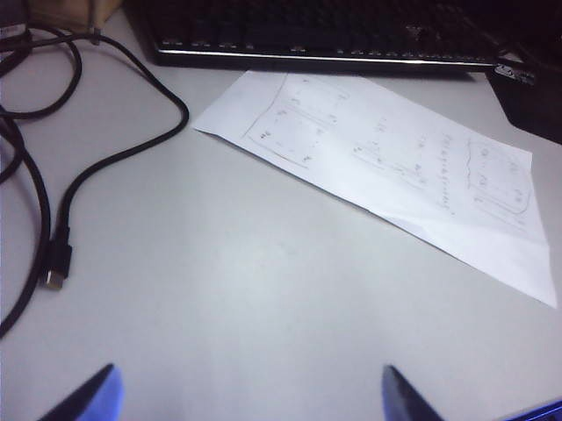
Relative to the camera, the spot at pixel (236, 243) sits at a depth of 23.3cm.
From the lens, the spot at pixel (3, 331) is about 16.5cm away.
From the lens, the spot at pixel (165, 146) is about 26.8cm away.
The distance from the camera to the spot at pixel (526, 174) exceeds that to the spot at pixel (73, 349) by 23.3cm.
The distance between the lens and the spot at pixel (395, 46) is 43.0cm.
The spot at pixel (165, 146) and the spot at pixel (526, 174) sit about 34.9cm from each other.
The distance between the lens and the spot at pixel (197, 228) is 23.1cm.
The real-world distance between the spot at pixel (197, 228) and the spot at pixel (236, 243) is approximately 2.4cm.
